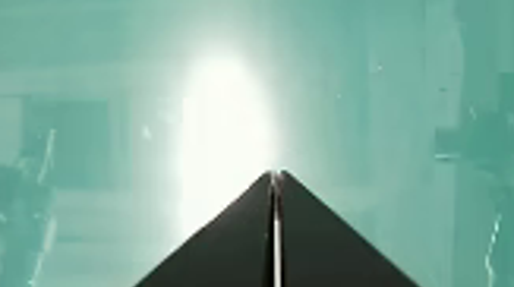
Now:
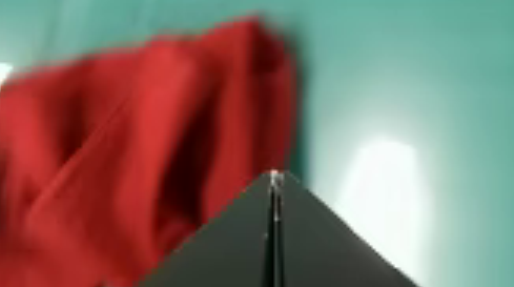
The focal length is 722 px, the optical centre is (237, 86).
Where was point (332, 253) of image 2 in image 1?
on the gripper
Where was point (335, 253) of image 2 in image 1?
on the gripper
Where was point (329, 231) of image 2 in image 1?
on the gripper
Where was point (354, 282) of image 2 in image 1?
on the gripper
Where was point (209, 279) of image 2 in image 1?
on the gripper
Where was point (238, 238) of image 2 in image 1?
on the gripper
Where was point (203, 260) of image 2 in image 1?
on the gripper
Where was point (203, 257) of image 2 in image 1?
on the gripper
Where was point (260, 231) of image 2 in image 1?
on the gripper
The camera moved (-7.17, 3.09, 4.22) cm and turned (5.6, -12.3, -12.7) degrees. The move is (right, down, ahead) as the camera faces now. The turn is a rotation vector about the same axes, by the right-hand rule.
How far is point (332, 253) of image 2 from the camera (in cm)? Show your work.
Same point in image 1: it moves with the camera, so can't triangulate
Estimated depth ≈ 12.4 cm
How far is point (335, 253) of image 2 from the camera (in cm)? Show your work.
Same point in image 1: it moves with the camera, so can't triangulate
Estimated depth ≈ 12.4 cm
